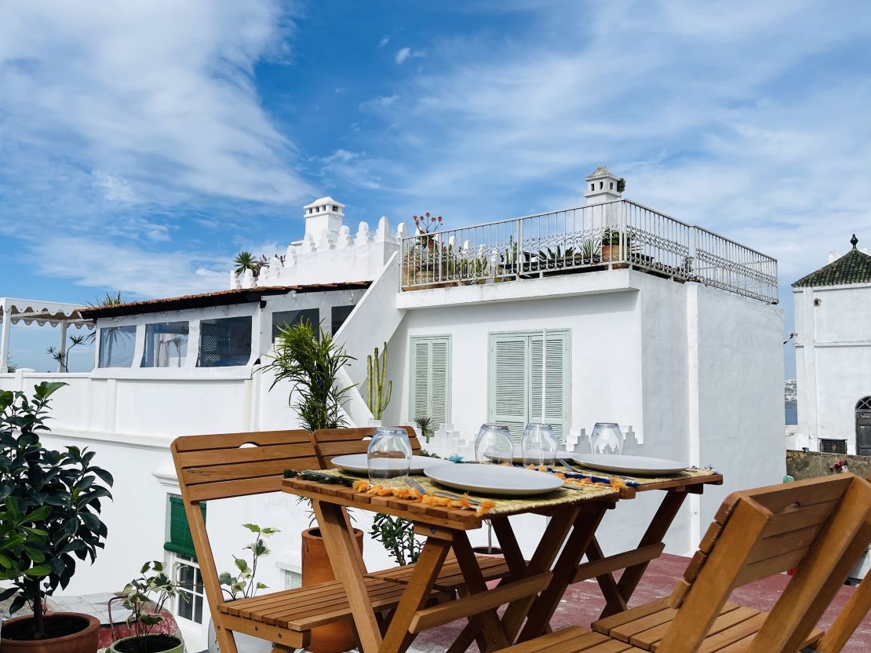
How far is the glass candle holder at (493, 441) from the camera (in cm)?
284.8
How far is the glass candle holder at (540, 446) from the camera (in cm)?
289.8
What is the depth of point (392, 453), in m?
2.398
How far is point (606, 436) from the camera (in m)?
3.260
